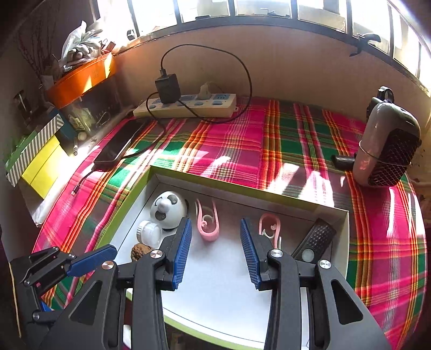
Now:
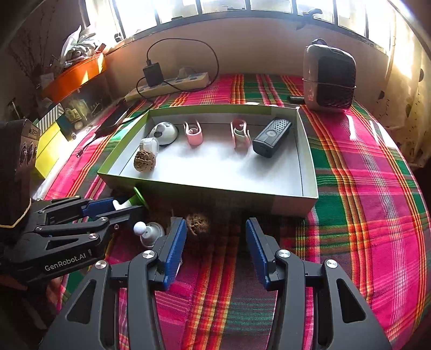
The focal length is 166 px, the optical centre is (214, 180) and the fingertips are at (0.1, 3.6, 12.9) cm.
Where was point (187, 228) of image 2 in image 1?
out of view
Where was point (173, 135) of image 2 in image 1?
[181, 214]
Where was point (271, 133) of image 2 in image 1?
[308, 256]
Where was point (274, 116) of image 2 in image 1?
[316, 217]
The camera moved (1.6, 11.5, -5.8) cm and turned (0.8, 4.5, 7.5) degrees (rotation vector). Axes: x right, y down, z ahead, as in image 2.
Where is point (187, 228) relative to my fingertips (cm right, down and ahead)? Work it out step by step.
Same point in image 1: out of view, so can't triangulate
Depth ≈ 13.0 cm
Right of the camera ≈ -2.2 cm
Down from the camera ≈ 3.9 cm
From the fingertips = (right, down, depth) − fingertips = (-2.2, 3.9, 13.0) − (0.1, 3.6, 12.9) = (-2.3, 0.3, 0.1) cm
If I closed now, would that point be between the fingertips? maybe
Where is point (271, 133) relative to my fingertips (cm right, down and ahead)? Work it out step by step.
Same point in image 1: (308, 256)
Lens distortion: too large to triangulate
Depth ≈ 18.5 cm
Right of the camera ≈ 6.8 cm
Down from the camera ≈ -5.6 cm
From the fingertips = (right, down, depth) − fingertips = (6.8, -5.6, 18.5) − (0.1, 3.6, 12.9) = (6.7, -9.2, 5.6) cm
If I closed now, would that point be between the fingertips? no
